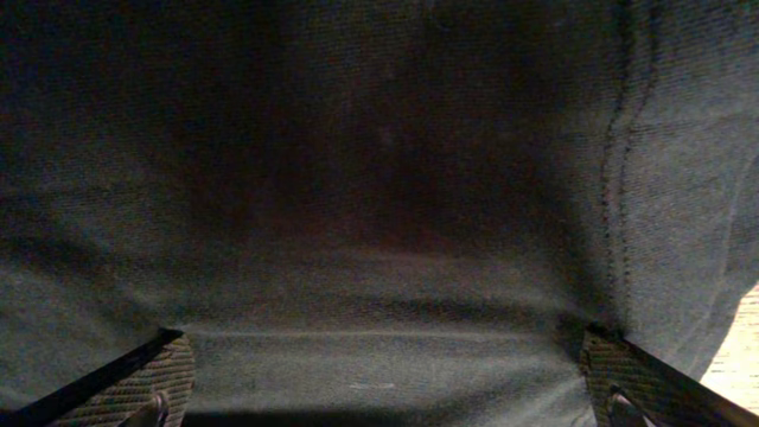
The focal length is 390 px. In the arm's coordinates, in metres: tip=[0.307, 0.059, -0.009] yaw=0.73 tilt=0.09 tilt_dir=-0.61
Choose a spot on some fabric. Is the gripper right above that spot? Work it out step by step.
Fabric: at (368, 187)
Where the gripper would land: (375, 340)
Offset right in the picture ≈ -0.002 m
Offset up in the picture ≈ 0.045 m
Picture right, in the arm's axes = (cos(yaw), sin(yaw)) = (cos(0.73), sin(0.73)) = (0.745, 0.667)
Picture up, in the arm's axes = (-sin(yaw), cos(yaw)) = (-0.667, 0.745)
Move = offset right × picture right + offset up × picture up = -0.002 × (0.745, 0.667) + 0.045 × (-0.667, 0.745) = (-0.032, 0.032) m
Target = tip + move = (0.307, 0.059) + (-0.032, 0.032) = (0.275, 0.091) m
Distance to move = √((-0.032)² + 0.032²) = 0.045 m
Lined up (within 0.02 m)? 0.045 ≥ 0.02, so no
